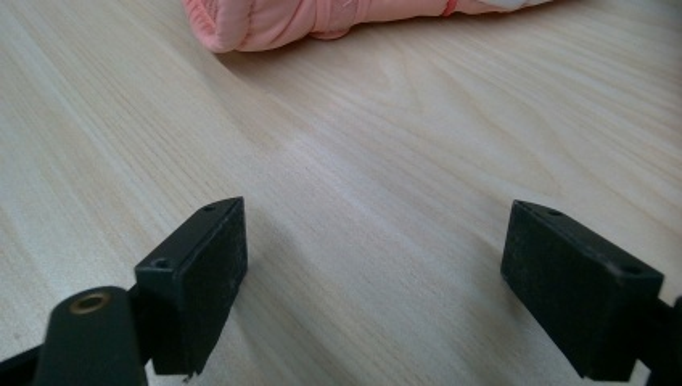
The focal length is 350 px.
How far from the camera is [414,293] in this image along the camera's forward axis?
3.94 inches

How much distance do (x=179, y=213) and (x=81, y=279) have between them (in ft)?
0.11

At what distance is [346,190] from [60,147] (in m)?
0.10

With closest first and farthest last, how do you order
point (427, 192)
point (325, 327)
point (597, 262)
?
point (597, 262), point (325, 327), point (427, 192)

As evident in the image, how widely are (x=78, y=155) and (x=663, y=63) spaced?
0.23 meters

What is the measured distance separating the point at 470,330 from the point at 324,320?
0.04 m

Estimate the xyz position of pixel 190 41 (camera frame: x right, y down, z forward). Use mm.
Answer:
(-66, -67, 154)

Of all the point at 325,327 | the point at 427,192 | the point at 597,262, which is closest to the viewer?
the point at 597,262

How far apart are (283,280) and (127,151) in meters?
0.07

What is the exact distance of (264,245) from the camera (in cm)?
10.7

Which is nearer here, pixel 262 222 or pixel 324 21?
pixel 262 222

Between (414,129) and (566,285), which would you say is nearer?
(566,285)

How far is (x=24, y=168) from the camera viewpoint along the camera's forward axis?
4.78 inches

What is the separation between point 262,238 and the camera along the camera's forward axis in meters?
0.11

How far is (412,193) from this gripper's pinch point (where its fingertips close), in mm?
17

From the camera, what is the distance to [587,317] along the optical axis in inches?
2.56

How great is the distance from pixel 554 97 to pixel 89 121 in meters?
0.18

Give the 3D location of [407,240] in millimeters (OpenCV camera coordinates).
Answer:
(21, 15, 108)

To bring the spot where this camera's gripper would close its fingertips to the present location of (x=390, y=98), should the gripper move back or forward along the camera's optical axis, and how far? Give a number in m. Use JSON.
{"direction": "forward", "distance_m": 0.025}

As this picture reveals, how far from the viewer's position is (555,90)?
0.14 metres

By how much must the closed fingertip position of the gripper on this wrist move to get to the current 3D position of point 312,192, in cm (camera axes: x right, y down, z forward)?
(-1.8, -0.7, 0.4)

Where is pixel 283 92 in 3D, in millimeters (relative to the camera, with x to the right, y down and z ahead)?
(-22, -40, 138)

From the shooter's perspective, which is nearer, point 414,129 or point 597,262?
point 597,262

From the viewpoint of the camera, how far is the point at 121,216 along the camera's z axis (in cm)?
11.2

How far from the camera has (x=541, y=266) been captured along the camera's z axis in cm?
7.6

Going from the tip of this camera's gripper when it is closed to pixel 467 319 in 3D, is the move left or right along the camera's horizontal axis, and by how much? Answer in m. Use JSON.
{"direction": "right", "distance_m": 0.026}

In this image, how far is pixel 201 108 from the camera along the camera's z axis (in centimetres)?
13.4
